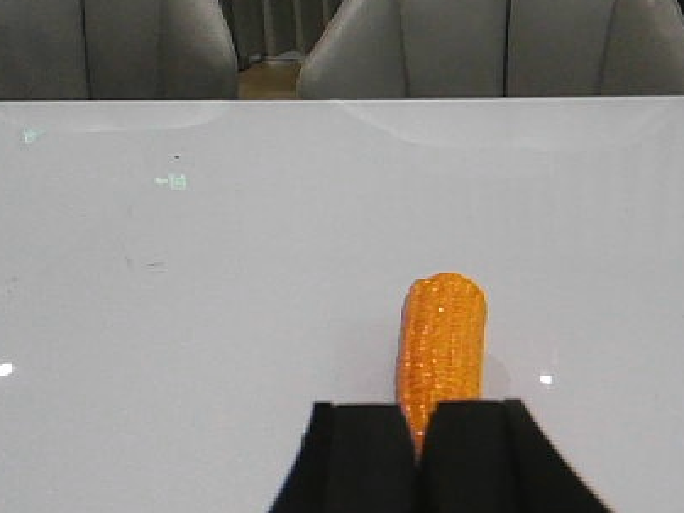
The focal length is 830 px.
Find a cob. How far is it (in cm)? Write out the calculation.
Position in the image: (441, 344)
Endpoints: (397, 361), (483, 366)
Size in the image = √((483 − 397)² + (366 − 361)²) = 86 px
Actual size ≈ 4.1 cm
Distance from the camera = focal length × actual size ÷ size in the image = 830 × 4.1 ÷ 86 = 39.6 cm
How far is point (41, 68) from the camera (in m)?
1.24
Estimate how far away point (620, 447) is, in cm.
38.9
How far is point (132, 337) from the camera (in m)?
0.49
